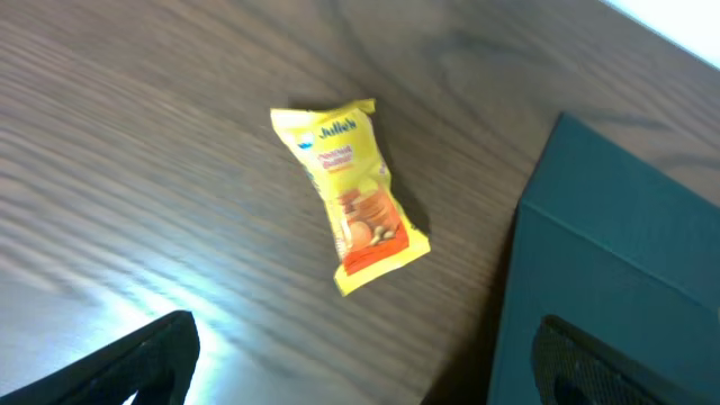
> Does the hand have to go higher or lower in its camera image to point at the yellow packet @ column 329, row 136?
Up.
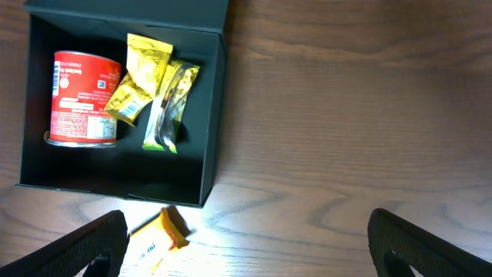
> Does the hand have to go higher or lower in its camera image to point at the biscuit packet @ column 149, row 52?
Up.
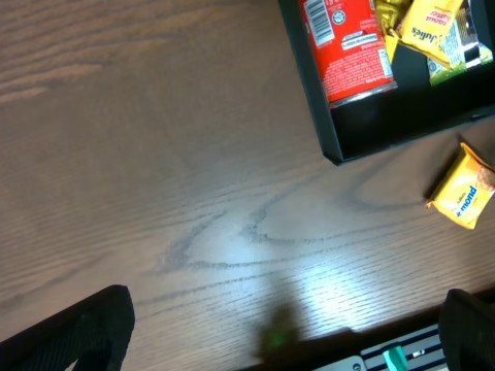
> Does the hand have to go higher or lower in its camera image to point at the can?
Up.
